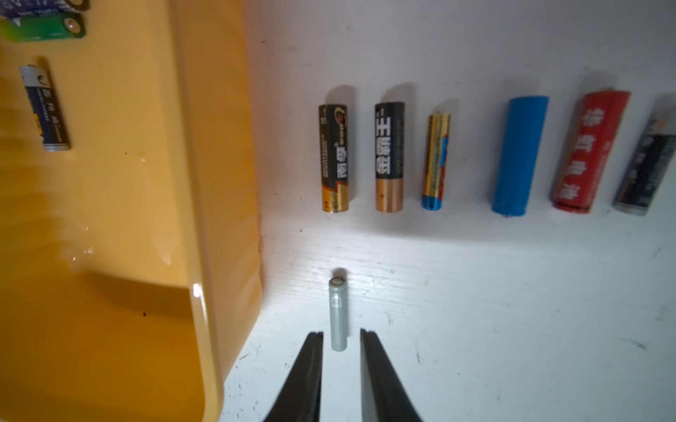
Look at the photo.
the silver battery z distance from camera - 13.8 centimetres
